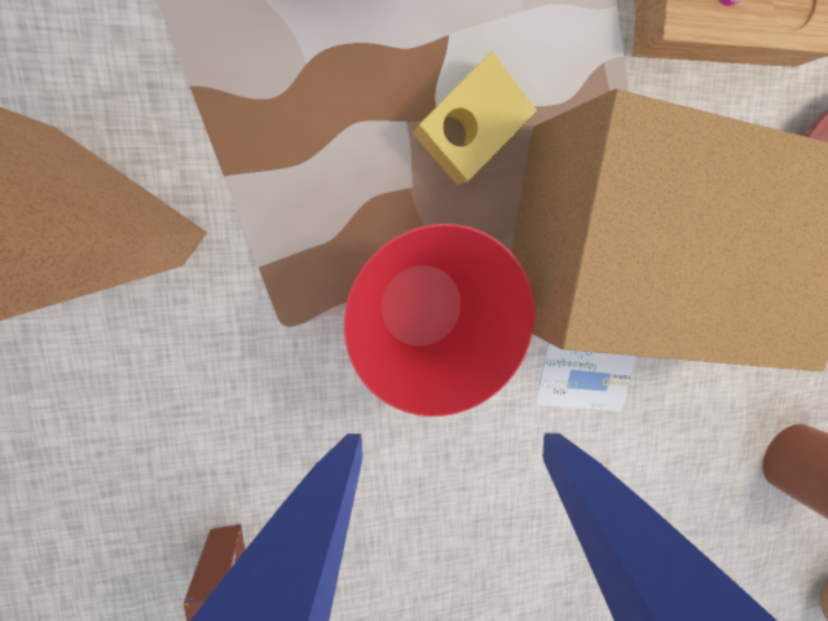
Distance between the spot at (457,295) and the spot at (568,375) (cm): 12.4 cm
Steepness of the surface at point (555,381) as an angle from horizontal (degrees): 0 deg
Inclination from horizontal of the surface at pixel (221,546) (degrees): 90 deg
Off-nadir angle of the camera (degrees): 17 deg
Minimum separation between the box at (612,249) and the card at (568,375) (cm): 1.8 cm
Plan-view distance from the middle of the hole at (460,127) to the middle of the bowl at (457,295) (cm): 12.4 cm
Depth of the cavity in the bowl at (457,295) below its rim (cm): 6.0 cm
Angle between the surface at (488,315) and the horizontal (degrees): 64 deg
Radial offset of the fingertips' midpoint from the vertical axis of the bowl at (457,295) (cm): 3.3 cm
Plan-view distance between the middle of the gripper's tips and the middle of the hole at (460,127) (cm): 14.4 cm
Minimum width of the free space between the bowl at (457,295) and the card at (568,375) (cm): 7.5 cm
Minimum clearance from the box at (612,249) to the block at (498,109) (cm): 1.1 cm
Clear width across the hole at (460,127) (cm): 2.4 cm
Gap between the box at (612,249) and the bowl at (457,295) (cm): 0.3 cm
